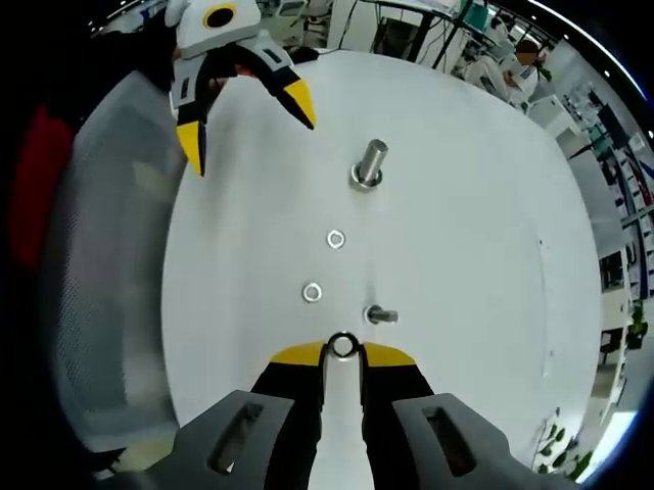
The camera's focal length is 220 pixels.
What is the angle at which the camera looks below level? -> 73°
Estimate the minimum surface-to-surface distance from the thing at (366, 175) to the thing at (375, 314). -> 12.1 centimetres
